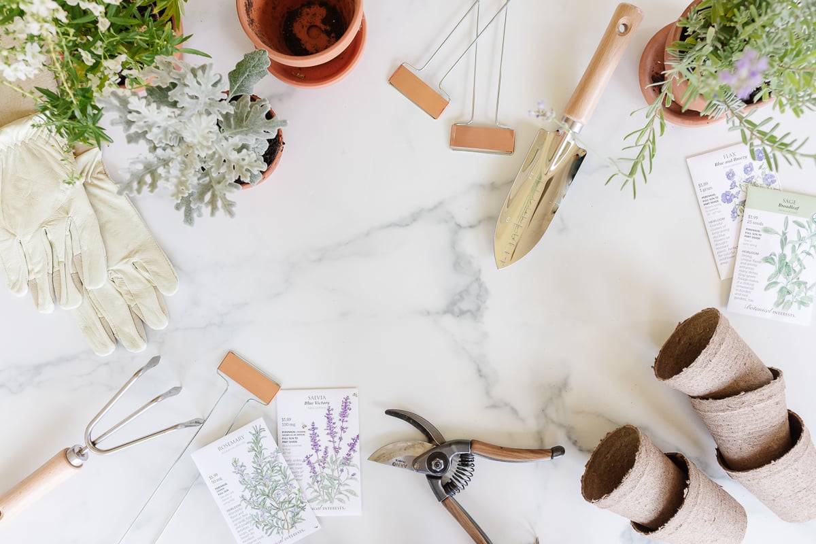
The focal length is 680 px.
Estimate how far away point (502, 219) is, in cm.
60.4
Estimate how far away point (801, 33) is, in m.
0.454
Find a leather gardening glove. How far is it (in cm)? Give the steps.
Location: (124, 269)
Opposite edges: (98, 150), (134, 351)
Apparent size = sqrt((134 - 98)**2 + (351 - 150)**2) = 204 px
Actual size ~ 18.5 cm
Distance from the camera = focal length * actual size / apparent size = 680 * 18.5 / 204 = 61.7 cm
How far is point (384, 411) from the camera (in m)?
0.623
